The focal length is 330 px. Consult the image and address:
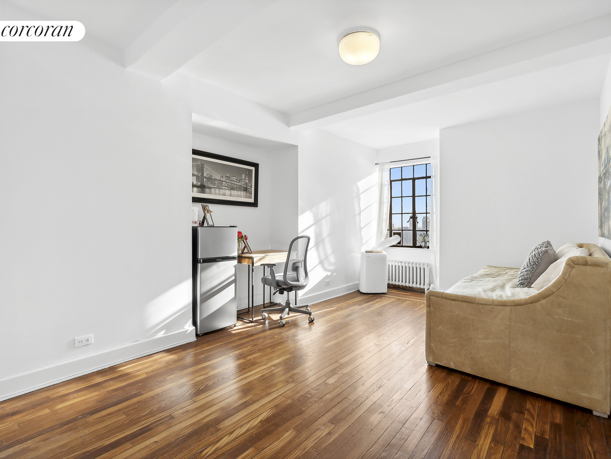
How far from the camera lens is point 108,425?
1.97 m

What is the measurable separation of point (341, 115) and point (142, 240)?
2.67 meters

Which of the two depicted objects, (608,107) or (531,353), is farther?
(608,107)

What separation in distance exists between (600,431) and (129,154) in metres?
3.89

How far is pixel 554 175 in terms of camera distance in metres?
4.19

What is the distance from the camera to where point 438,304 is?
2636 millimetres

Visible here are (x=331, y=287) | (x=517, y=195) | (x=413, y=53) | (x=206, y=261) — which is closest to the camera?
(x=413, y=53)

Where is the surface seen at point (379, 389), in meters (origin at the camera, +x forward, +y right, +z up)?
(2.37, 0.54, -1.16)

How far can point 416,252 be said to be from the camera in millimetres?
6051

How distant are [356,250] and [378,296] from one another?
3.12ft

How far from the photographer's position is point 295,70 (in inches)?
129

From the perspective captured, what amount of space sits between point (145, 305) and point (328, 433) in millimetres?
2056

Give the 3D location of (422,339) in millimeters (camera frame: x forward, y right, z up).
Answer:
(3354, 1208, -1137)

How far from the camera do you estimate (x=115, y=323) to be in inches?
113

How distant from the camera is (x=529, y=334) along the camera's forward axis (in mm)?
2239

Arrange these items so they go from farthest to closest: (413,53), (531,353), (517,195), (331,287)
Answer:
(331,287) → (517,195) → (413,53) → (531,353)

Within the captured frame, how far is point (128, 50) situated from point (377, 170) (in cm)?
470

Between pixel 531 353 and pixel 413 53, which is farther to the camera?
pixel 413 53

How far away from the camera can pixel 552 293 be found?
2172mm

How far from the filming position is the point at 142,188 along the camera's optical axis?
3.04 m

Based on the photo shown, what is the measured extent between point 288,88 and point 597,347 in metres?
3.52

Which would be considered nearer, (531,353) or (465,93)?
(531,353)

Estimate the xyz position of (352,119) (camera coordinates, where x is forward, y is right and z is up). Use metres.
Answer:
(4.67, 0.67, 1.57)
